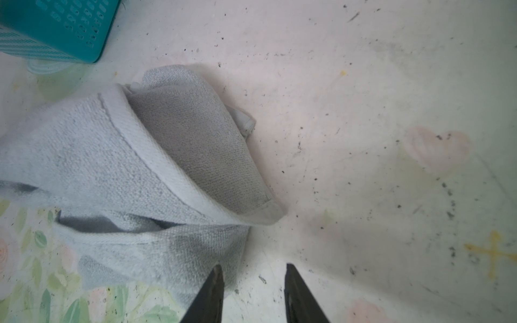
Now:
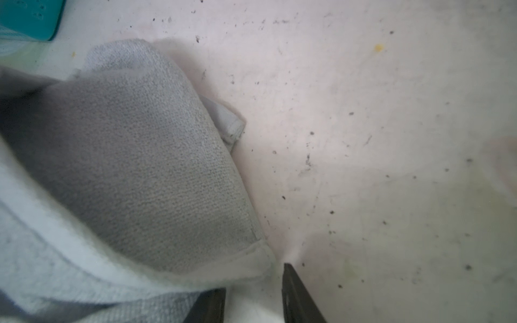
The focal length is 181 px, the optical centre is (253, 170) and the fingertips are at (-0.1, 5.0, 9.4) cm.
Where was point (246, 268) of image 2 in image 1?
[263, 218]
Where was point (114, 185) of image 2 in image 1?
[179, 155]
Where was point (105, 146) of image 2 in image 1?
[169, 133]
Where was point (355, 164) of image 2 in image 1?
[330, 146]
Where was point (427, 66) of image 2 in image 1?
[372, 84]
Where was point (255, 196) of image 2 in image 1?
[263, 172]
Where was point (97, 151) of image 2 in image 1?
[165, 136]
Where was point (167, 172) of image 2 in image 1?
[208, 150]
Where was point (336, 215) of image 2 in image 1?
[318, 181]
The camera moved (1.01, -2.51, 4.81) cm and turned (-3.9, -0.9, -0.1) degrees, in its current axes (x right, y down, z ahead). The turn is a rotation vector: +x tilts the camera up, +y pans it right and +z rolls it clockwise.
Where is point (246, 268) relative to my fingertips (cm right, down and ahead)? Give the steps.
In image 1: (263, 218)
Lens distortion: small
Without the rotation = (263, 218) rotated by (3.9, 0.9, 0.1) degrees = (266, 205)
Parallax in y = 205 - 268 = -63 px
Pixels from centre = 205 - 170 = 35 px
Depth = (focal length · move down - pixels from centre · move ahead) / parallax = (181 · (-2.51) - 35 · 4.81) / (-63) = (-454.31 - 168.35) / (-63) = -622.66 / (-63) = 9.9 cm
Right of the camera ≈ -0.4 cm
Down from the camera ≈ 5.0 cm
From the fingertips = (right, down, depth) - fingertips = (-0.4, 5.0, 9.9) - (-0.1, 5.0, 9.4) = (-0.3, 0.0, 0.5) cm
If I closed now, would that point be between the fingertips? yes
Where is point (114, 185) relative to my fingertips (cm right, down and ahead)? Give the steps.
In image 1: (179, 155)
Lens distortion: small
Without the rotation = (179, 155) rotated by (3.9, 0.9, 0.1) degrees = (182, 143)
Parallax in x = 182 - 114 = 68 px
Pixels from centre = 182 - 253 = -71 px
Depth = (focal length · move right - pixels from centre · move ahead) / parallax = (181 · 1.01 - (-71) · 4.81) / 68 = (182.81 - (-341.51)) / 68 = 524.32 / 68 = 7.7 cm
Right of the camera = (x - centre x) · depth / focal length = (114 - 253) · 7.7 / 181 = -5.9 cm
Down from the camera = (y - centre y) · depth / focal length = (185 - 170) · 7.7 / 181 = 0.6 cm
From the fingertips = (right, down, depth) - fingertips = (-5.9, 0.6, 7.7) - (-0.1, 5.0, 9.4) = (-5.8, -4.4, -1.7) cm
If I closed now, would that point be between the fingertips? no
